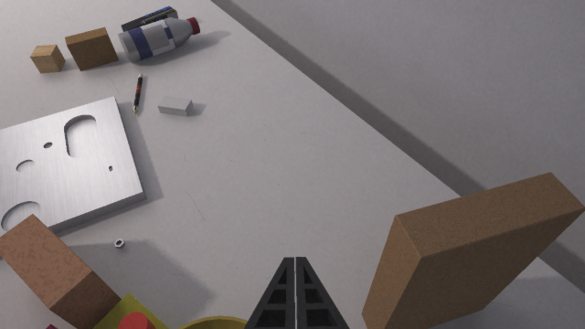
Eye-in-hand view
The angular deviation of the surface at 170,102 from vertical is 88 deg.
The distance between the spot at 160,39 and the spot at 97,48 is 108 millimeters.
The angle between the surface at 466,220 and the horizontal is 0 deg.
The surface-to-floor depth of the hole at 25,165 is 3 millimeters.
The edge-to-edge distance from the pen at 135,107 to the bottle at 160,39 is 33 millimeters.
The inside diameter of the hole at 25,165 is 22 millimeters.
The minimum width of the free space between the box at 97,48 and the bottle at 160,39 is 15 millimeters.
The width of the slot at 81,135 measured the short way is 45 millimeters.
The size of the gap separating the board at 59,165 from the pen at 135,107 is 17 millimeters.
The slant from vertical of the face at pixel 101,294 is 0 deg.
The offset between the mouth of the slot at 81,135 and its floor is 9 millimeters.
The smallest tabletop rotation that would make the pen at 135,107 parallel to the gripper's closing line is 81 deg.
